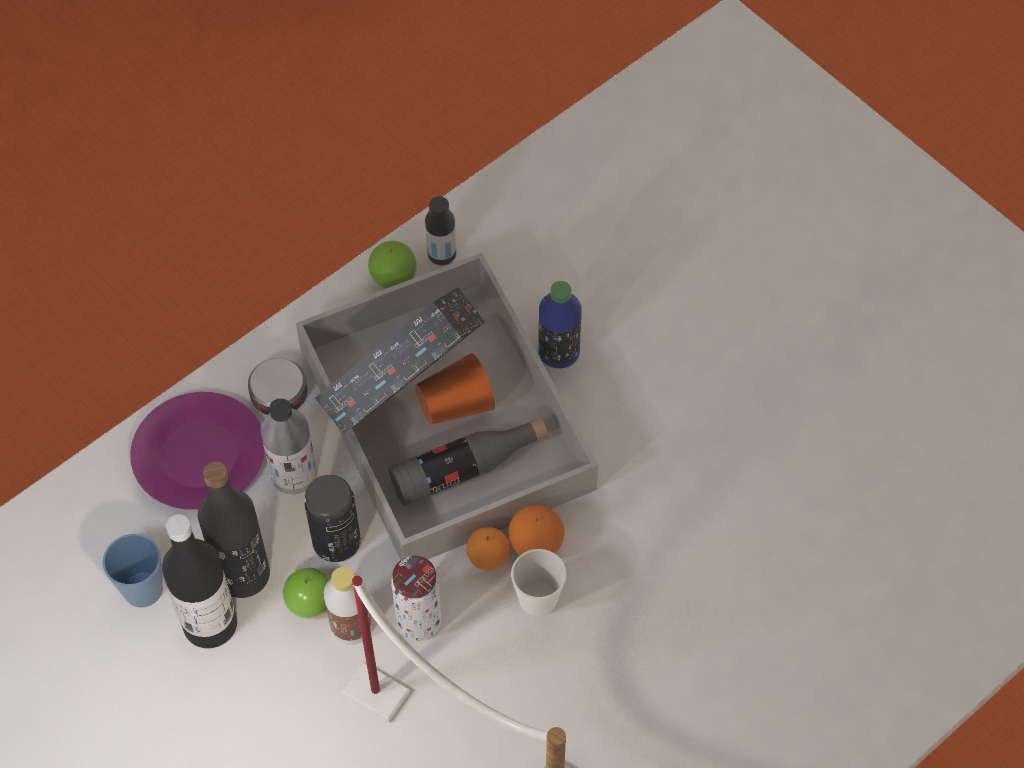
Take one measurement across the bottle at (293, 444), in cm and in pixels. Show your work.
Physical size ≈ 6.4 cm
Edges: (265, 450), (310, 441)
Apparent size = √((310 − 265)² + (450 − 441)²) = 46 px
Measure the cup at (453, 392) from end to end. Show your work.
Physical size ≈ 10.2 cm
Edges: (421, 405), (487, 379)
Apparent size = √((487 − 421)² + (405 − 379)²) = 71 px
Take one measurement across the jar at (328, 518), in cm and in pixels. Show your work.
Physical size ≈ 6.7 cm
Edges: (308, 523), (356, 513)
Apparent size = √((356 − 308)² + (523 − 513)²) = 49 px
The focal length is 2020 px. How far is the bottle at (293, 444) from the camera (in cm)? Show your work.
Distance from the camera = focal length × physical size ÷ apparent size = 2020 × 6.4 ÷ 46 = 281.0 cm
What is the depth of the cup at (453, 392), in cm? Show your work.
Distance from the camera = focal length × physical size ÷ apparent size = 2020 × 10.2 ÷ 71 = 290.2 cm
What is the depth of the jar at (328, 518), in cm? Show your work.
Distance from the camera = focal length × physical size ÷ apparent size = 2020 × 6.7 ÷ 49 = 276.2 cm
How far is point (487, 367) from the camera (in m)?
3.015
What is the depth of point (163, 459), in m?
2.937
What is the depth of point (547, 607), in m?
2.781
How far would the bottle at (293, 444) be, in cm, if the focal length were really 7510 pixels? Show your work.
Distance from the camera = focal length × physical size ÷ apparent size = 7510 × 6.4 ÷ 46 = 1044.9 cm
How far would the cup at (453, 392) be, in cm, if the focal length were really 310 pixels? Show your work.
Distance from the camera = focal length × physical size ÷ apparent size = 310 × 10.2 ÷ 71 = 44.5 cm
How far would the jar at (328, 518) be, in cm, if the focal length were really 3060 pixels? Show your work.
Distance from the camera = focal length × physical size ÷ apparent size = 3060 × 6.7 ÷ 49 = 418.4 cm
